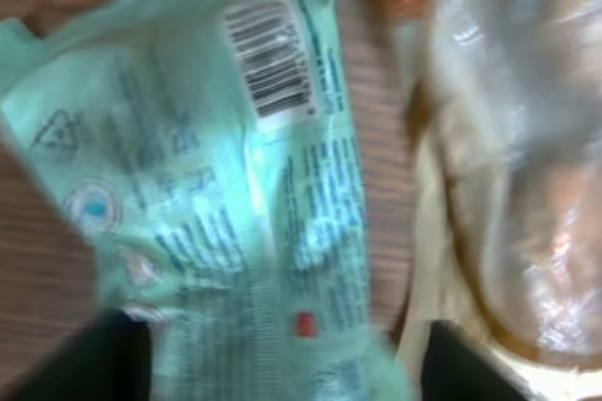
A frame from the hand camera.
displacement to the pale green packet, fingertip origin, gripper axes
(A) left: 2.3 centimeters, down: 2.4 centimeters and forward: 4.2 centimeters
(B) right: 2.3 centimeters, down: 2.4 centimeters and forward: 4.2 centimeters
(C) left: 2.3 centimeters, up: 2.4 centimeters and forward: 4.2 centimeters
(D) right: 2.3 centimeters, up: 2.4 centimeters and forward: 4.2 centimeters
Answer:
(C)
